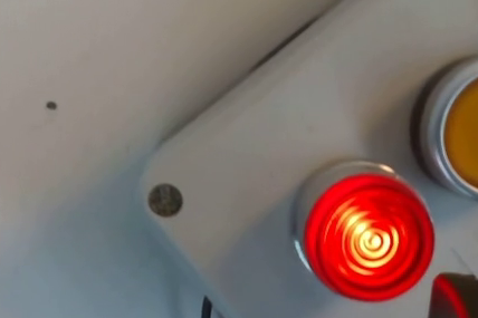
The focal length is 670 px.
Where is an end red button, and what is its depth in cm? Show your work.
Pixel: (367, 232)
Edge pixels: (322, 191), (415, 284)
Apparent size = √((415 - 322)² + (284 - 191)²) = 132 px
Physical size ≈ 2.5 cm
Depth = focal length × physical size / apparent size = 670 × 2.5 / 132 = 12.7 cm
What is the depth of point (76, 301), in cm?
21.4
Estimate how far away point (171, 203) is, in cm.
14.2
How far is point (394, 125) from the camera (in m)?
0.144
